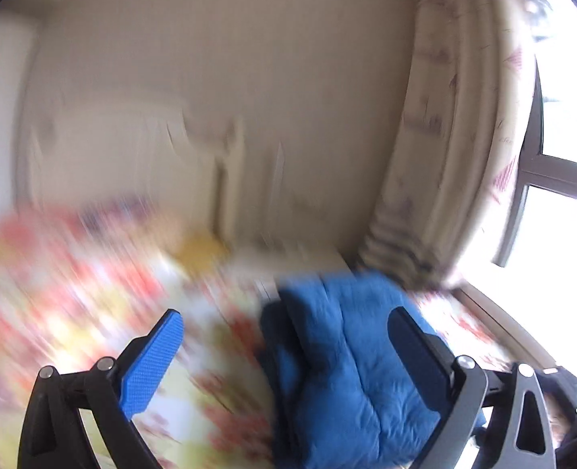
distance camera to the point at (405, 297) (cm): 35.8
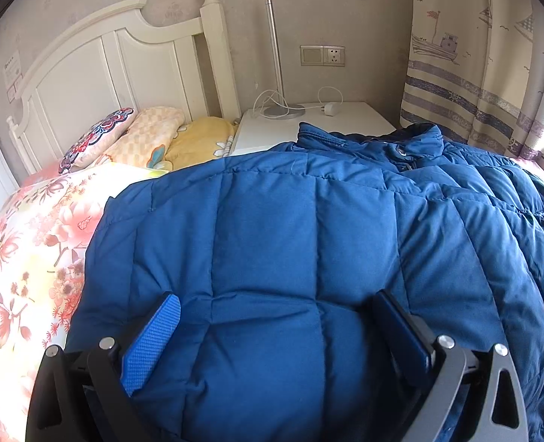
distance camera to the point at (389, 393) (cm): 6.8
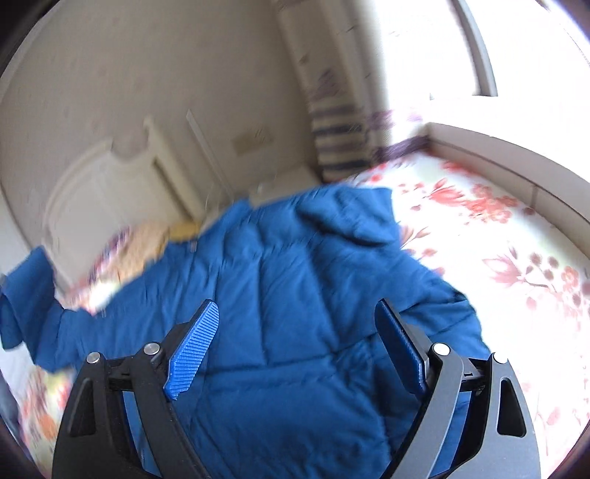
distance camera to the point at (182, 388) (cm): 6.3
